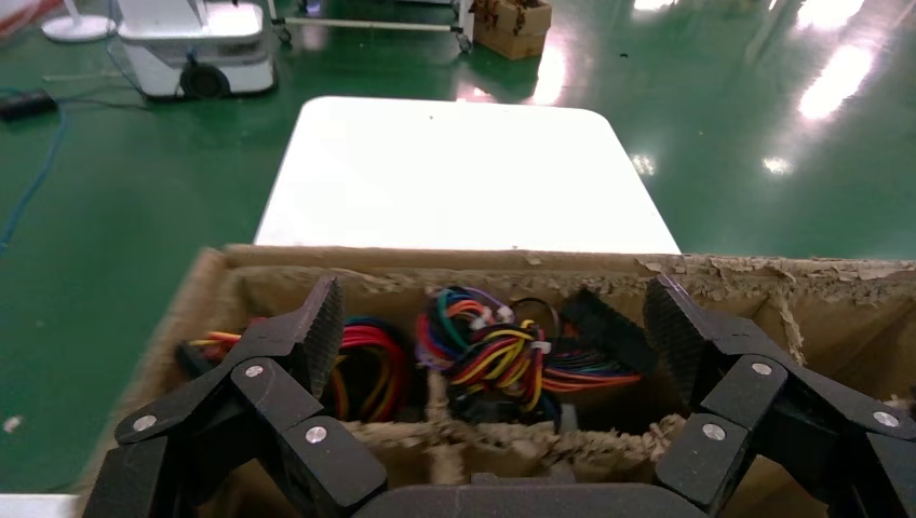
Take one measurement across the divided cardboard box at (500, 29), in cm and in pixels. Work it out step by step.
True size ≈ 45.9 cm
Opposite edges: (474, 29), (548, 29)
Size in pixels = 548 - 474 = 74 px
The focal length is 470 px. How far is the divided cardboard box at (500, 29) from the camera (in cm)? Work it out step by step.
Distance = focal length · true size / size in pixels = 470 · 45.9 / 74 = 291.5 cm
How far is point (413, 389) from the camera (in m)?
0.259
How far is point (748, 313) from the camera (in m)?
0.276
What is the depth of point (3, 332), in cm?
130.7
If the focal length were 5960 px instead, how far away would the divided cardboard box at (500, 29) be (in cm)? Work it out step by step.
Distance = focal length · true size / size in pixels = 5960 · 45.9 / 74 = 3696.8 cm
